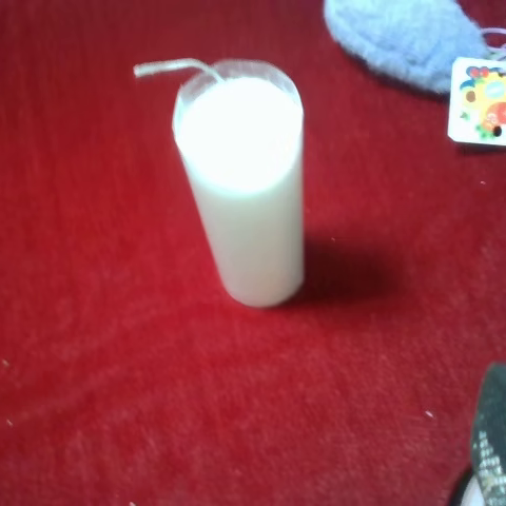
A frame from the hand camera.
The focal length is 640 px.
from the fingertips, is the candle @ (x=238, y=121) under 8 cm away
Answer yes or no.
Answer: no
